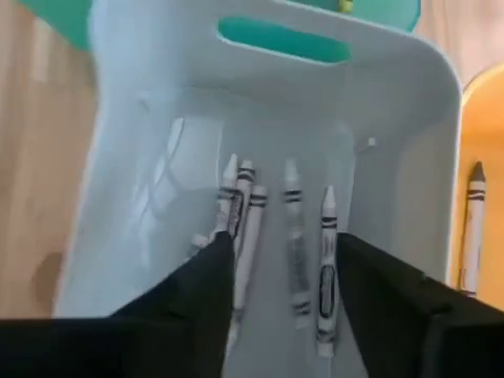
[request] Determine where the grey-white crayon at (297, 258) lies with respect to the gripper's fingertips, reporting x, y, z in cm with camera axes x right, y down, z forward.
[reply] [1.1, 2.1, 8.2]
